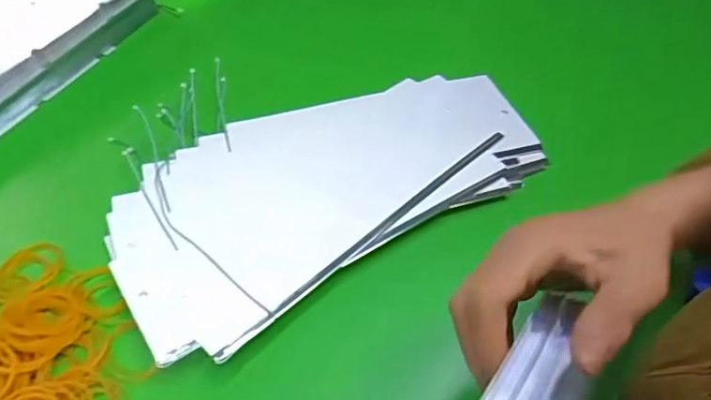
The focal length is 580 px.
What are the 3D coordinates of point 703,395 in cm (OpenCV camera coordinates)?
(14.6, 8.2, 24.1)

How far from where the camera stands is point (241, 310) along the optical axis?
1.284 ft

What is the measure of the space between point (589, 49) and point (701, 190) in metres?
0.73

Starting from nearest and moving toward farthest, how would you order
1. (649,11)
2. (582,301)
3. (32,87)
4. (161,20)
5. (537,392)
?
(537,392)
(582,301)
(32,87)
(161,20)
(649,11)

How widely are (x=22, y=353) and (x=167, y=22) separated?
38.9cm

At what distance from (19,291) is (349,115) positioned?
1.002 ft

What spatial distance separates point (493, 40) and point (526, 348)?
0.75 meters

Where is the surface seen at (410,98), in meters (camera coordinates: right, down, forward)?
(0.052, -0.096, 0.546)

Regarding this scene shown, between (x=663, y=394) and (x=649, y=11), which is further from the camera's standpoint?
(x=649, y=11)

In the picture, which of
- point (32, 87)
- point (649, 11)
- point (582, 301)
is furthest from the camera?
point (649, 11)

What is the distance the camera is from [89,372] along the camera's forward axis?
37.9 cm

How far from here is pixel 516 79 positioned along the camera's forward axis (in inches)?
39.15

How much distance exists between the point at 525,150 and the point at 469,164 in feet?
0.19

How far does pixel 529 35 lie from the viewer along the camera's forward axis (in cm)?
91.4

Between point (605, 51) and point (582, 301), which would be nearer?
point (582, 301)

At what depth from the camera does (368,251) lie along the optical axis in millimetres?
422

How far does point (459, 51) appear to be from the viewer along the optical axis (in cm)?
92.6

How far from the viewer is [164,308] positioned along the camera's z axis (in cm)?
38.9

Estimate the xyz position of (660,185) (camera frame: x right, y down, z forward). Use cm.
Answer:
(16.2, -0.7, 30.4)

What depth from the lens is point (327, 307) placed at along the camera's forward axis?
1.353 feet

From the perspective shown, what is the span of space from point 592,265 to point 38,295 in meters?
0.37

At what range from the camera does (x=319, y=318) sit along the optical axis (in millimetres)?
412

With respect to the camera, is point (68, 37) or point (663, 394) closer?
point (663, 394)
